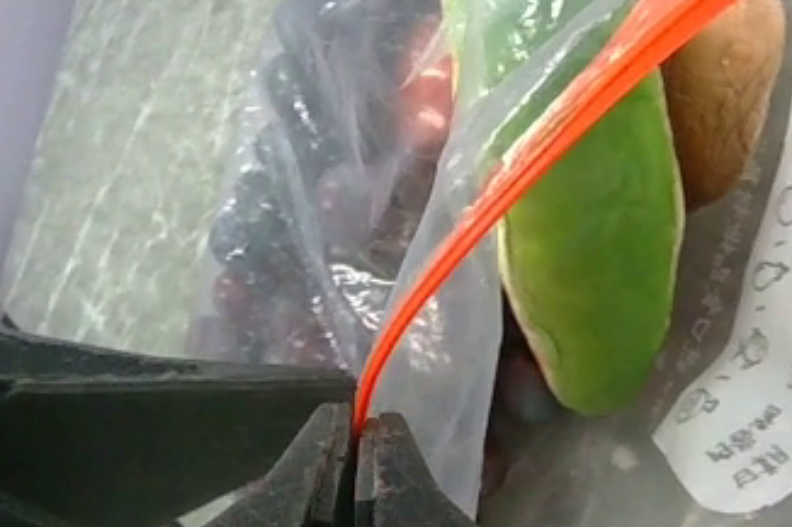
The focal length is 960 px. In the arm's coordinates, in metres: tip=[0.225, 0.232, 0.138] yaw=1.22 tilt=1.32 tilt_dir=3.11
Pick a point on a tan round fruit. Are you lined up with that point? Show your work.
Tan round fruit: pixel (717, 78)
Spot straight below the gripper: (775, 475)
Gap right in the image ≈ 0.010 m, after correcting for the viewing angle (in raw pixels, the point is left of the landing spot)
Gap up in the image ≈ 0.089 m
Image right, in the arm's axes = (cos(yaw), sin(yaw)) = (cos(1.22), sin(1.22)) = (0.344, 0.939)
Image up, in the arm's axes = (-sin(yaw), cos(yaw)) = (-0.939, 0.344)
Move = gap right × image right + gap up × image up = 0.010 × (0.344, 0.939) + 0.089 × (-0.939, 0.344) = (-0.080, 0.040) m
Goal = tip + move = (0.225, 0.232) + (-0.080, 0.040) = (0.145, 0.272) m
Length of the move = √((-0.080)² + 0.040²) = 0.089 m
Lined up (within 0.02 m)? 0.089 ≥ 0.02, so no
